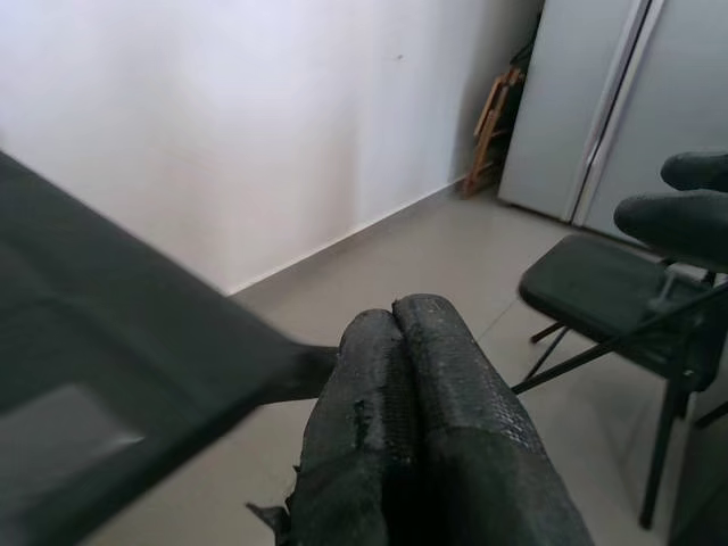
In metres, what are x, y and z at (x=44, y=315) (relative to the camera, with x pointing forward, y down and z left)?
(0.279, 0.027, 0.197)

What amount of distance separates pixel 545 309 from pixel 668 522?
1.609ft

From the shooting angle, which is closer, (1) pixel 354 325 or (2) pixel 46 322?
(1) pixel 354 325

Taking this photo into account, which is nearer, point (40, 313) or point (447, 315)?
point (447, 315)

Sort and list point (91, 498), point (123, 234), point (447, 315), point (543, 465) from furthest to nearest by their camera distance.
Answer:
point (123, 234) → point (91, 498) → point (447, 315) → point (543, 465)

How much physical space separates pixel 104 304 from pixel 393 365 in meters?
0.28

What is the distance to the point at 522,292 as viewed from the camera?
0.94m

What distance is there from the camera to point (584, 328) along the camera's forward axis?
0.87 meters

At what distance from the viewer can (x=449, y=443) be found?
0.199ft

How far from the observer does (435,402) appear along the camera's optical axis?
65 mm

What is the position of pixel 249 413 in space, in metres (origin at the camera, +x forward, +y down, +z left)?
(0.234, 0.072, 0.061)

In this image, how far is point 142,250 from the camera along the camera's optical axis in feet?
1.15

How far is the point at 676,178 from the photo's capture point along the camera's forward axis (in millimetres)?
248

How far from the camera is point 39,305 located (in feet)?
0.94

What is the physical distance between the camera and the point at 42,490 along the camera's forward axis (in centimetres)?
19.0

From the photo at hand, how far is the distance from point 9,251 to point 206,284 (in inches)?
5.83

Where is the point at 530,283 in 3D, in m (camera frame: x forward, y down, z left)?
(0.935, 0.025, -0.323)

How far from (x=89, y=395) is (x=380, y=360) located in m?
0.22

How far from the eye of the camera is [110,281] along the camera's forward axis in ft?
1.03

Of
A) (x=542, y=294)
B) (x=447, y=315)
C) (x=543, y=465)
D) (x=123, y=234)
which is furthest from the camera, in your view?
(x=542, y=294)

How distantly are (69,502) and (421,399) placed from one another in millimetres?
191

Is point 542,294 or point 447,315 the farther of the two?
point 542,294
